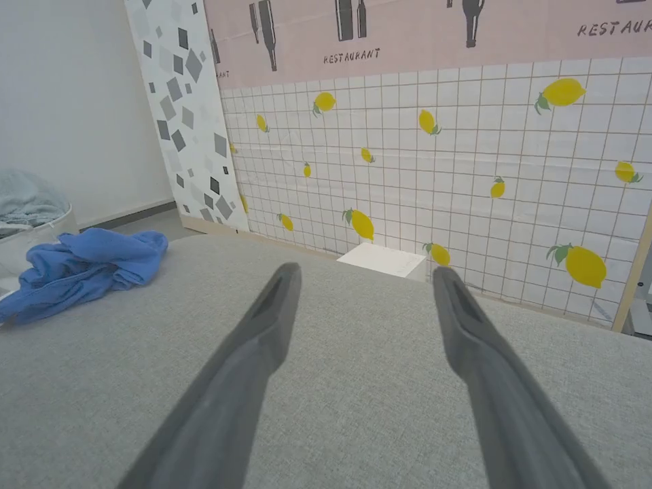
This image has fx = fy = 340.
* **nearer the camera, the surface at (494, 346) or the surface at (338, 337):** The surface at (494, 346)
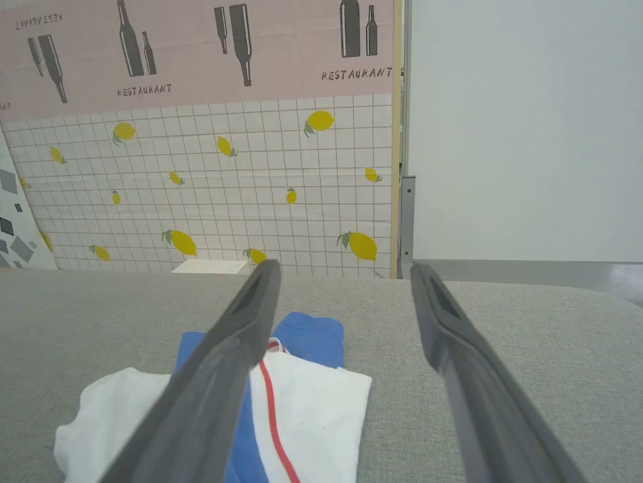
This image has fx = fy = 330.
* **nearer the camera, the surface at (449, 328) or the surface at (501, 208):** The surface at (449, 328)
